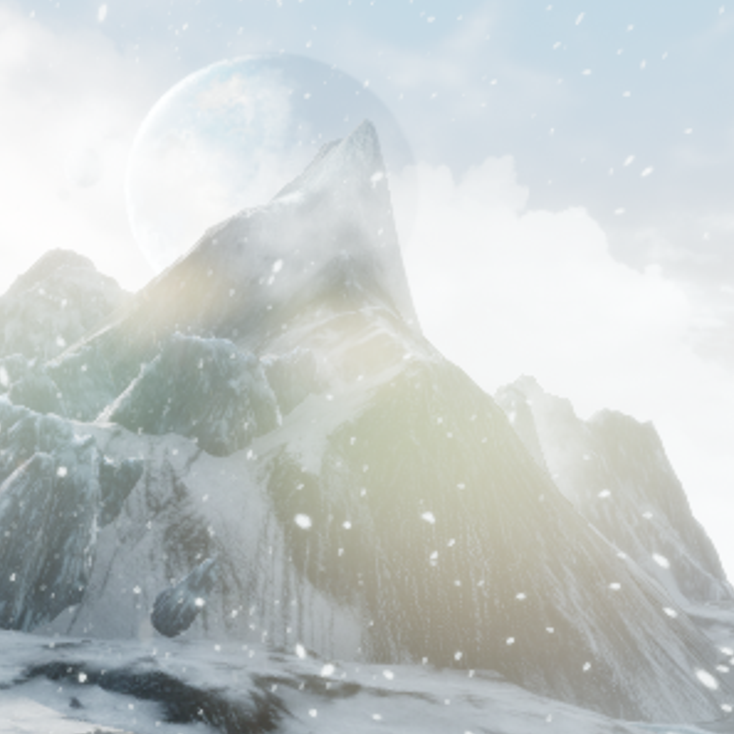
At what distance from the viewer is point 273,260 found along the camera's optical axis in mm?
49624

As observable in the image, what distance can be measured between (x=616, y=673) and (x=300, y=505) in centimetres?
993

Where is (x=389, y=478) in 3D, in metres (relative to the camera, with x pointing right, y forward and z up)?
(0.54, 26.82, -3.66)

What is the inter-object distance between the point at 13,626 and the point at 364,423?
46.4 feet

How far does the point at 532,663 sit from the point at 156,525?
446 inches

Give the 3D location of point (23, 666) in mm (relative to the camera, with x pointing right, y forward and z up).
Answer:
(-6413, 14224, -5561)

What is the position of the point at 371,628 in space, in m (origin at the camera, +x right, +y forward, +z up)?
(-0.04, 22.46, -7.17)

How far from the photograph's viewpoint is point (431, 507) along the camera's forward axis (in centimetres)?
2618

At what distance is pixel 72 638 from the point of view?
740 inches

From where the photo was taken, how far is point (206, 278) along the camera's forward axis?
4767 cm

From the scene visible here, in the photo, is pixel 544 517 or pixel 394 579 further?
pixel 544 517

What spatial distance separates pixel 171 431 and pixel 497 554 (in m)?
11.8

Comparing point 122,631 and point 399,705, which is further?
point 122,631

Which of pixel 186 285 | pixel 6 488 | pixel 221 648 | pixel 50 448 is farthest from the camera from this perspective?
pixel 186 285

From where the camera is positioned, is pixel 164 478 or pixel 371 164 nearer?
pixel 164 478

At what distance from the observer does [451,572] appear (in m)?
24.9

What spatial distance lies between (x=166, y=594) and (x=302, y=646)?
3.81 meters

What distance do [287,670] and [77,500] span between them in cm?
821

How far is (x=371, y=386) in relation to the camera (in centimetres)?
3265

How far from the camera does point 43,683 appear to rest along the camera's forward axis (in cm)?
1350

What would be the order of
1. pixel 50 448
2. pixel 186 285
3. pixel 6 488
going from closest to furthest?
pixel 6 488
pixel 50 448
pixel 186 285

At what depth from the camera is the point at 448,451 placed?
28.2 m

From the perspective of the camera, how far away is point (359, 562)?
24.2 metres
